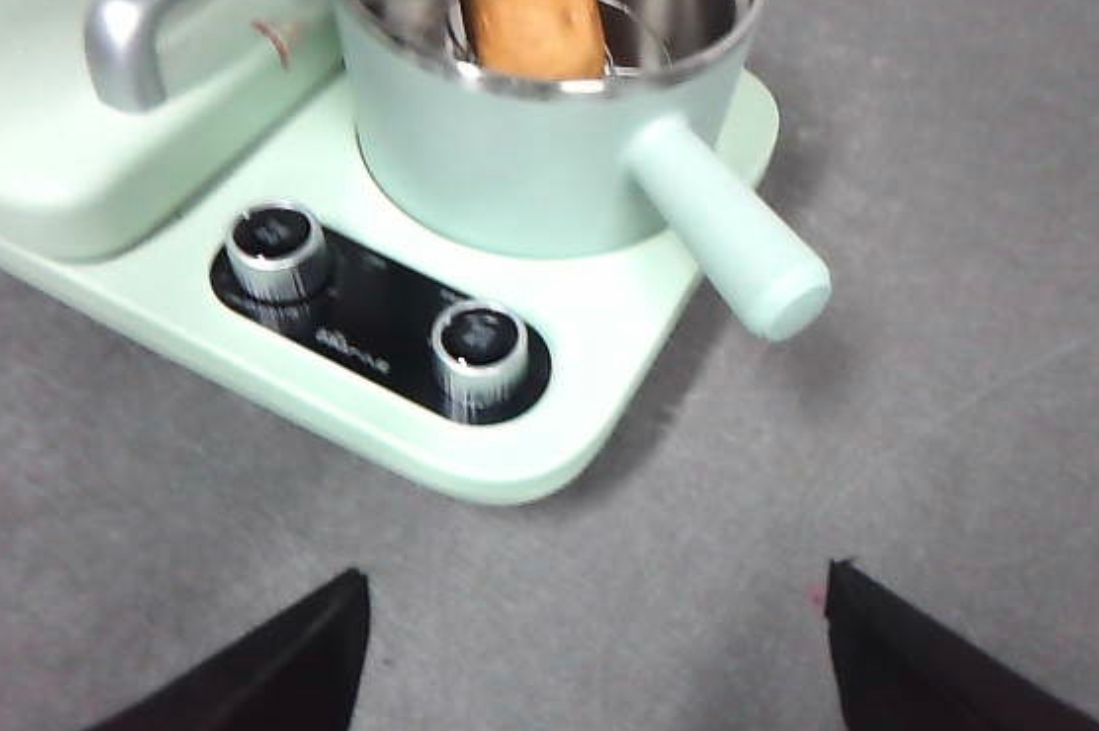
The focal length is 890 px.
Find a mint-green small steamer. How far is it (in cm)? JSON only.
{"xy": [512, 166], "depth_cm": 31.1}
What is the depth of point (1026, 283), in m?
0.45
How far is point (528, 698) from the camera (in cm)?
31.3
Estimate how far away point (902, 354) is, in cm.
41.4
